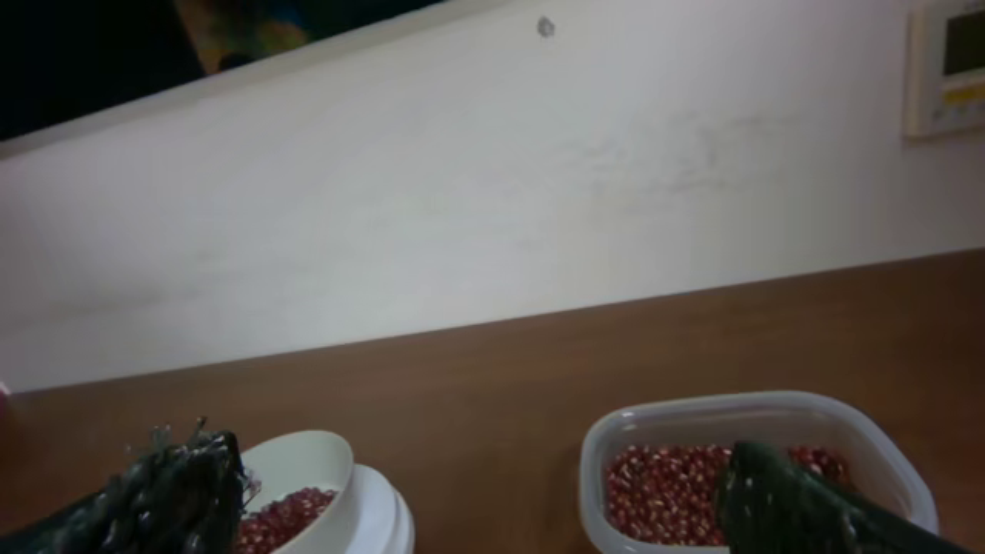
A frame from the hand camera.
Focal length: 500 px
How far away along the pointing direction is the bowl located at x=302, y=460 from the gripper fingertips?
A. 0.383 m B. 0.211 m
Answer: B
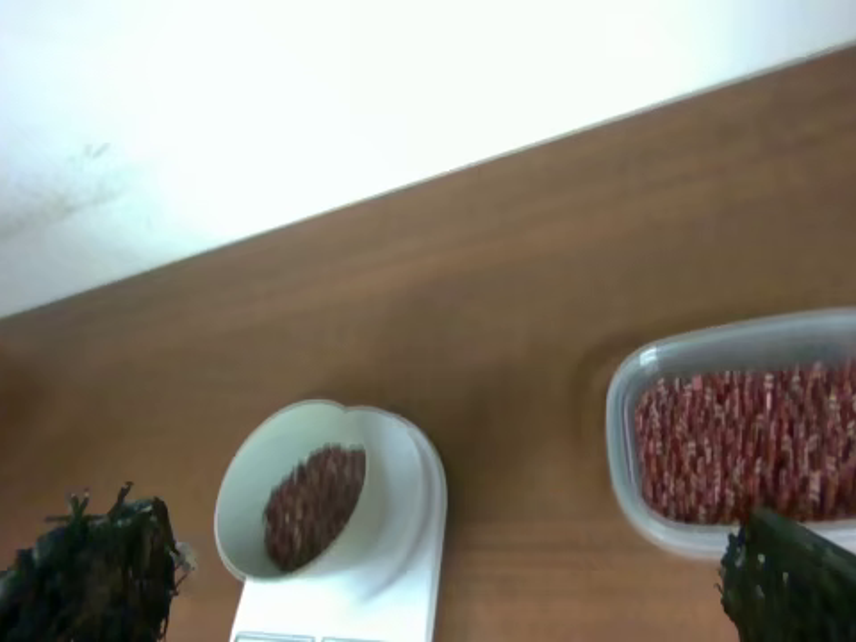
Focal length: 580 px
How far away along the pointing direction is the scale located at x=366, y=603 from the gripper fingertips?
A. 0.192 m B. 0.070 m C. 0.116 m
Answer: A
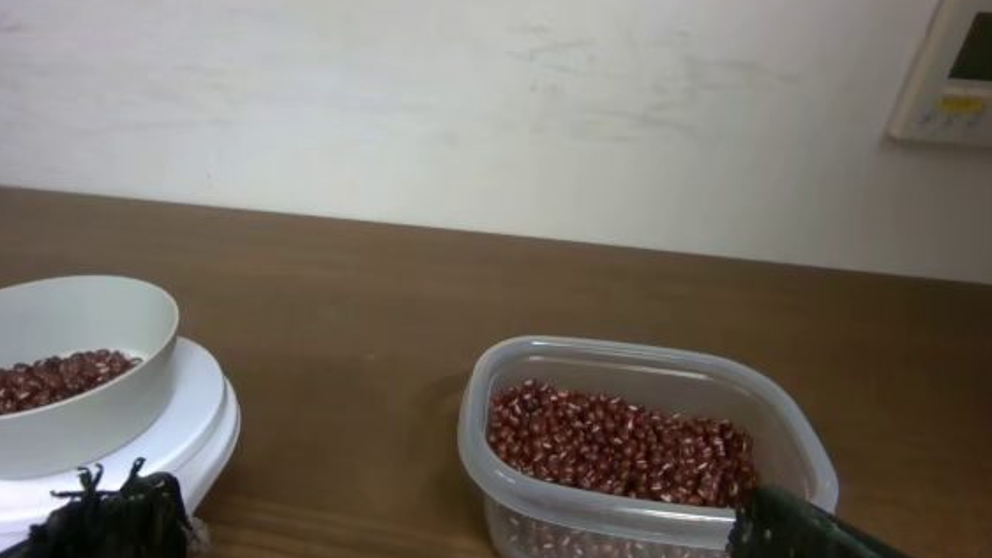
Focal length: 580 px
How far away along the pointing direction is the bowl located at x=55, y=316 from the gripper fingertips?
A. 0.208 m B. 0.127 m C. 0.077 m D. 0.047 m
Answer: A
